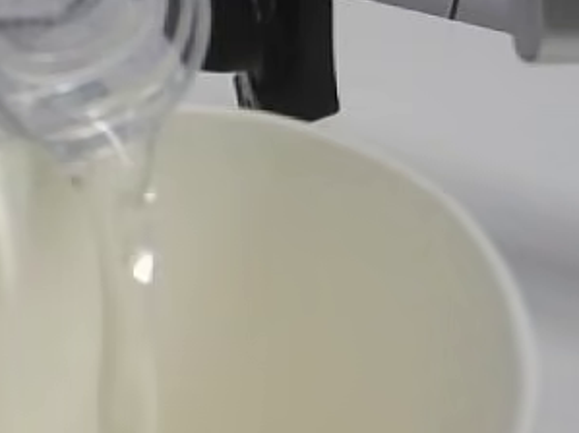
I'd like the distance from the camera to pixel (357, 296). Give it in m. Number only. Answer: 0.125
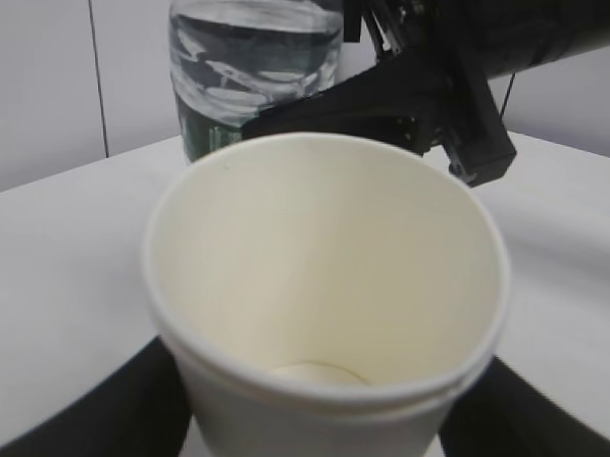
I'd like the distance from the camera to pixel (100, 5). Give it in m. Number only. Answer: 0.403
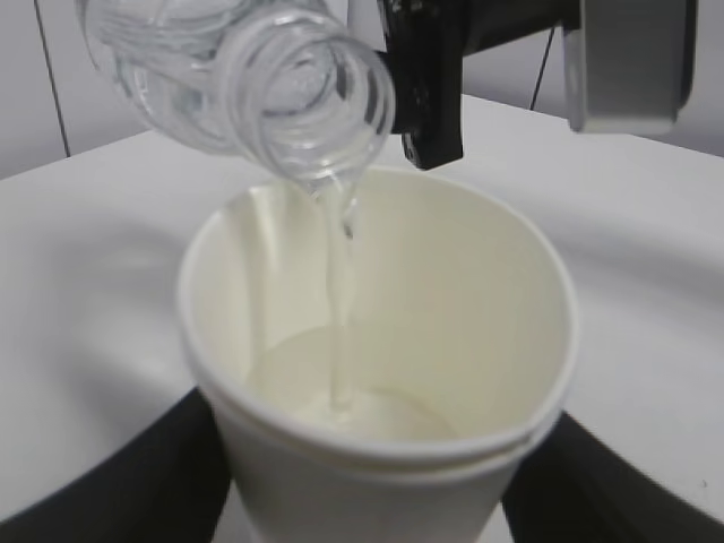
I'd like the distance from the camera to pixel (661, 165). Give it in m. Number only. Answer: 0.505
